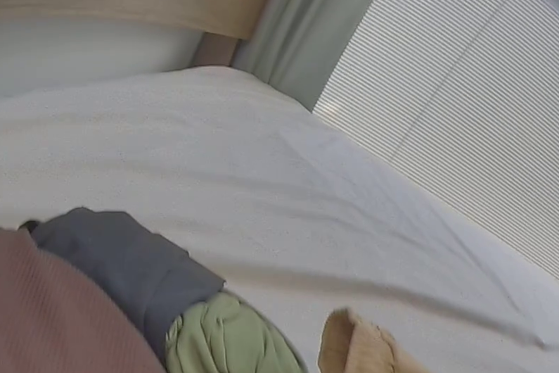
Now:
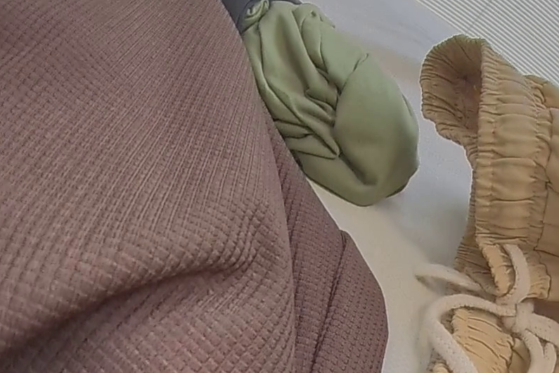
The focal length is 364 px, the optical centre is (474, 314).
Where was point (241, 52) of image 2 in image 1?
out of view
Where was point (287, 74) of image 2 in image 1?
out of view
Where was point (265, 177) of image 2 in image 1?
out of view
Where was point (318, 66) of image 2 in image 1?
out of view
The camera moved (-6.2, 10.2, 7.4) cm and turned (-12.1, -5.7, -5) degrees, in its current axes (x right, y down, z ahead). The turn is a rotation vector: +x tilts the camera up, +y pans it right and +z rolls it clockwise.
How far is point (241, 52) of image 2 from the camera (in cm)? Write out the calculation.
Same point in image 1: out of view, so can't triangulate
Depth by eye ≈ 11.1 cm
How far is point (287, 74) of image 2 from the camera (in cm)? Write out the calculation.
Same point in image 1: out of view, so can't triangulate
Depth by eye ≈ 14.0 cm
